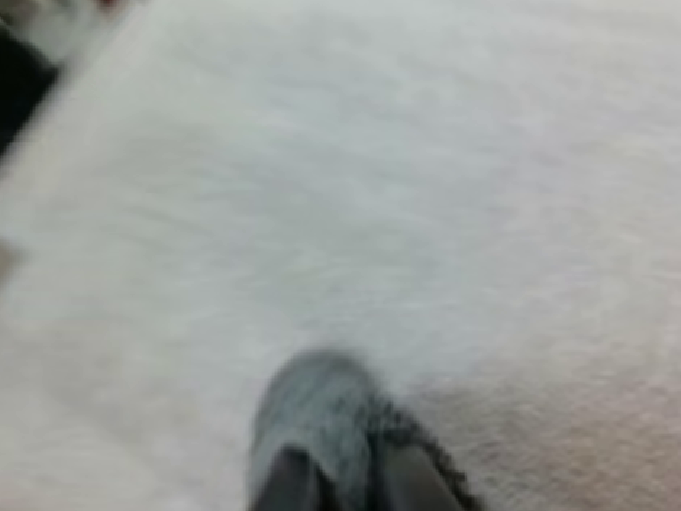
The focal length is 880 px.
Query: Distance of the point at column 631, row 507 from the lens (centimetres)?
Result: 42.4 centimetres
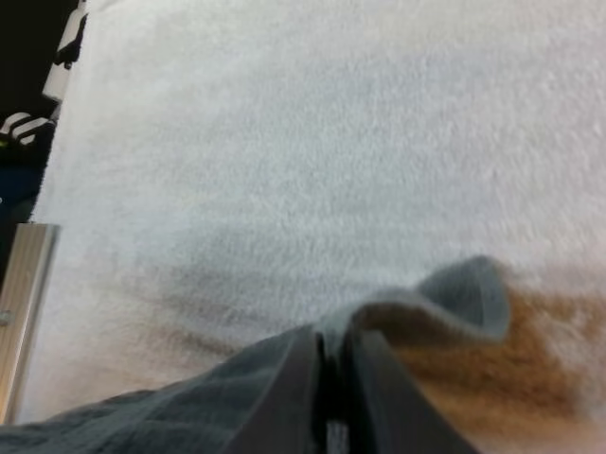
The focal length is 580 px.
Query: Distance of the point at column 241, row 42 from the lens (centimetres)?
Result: 60.7 centimetres
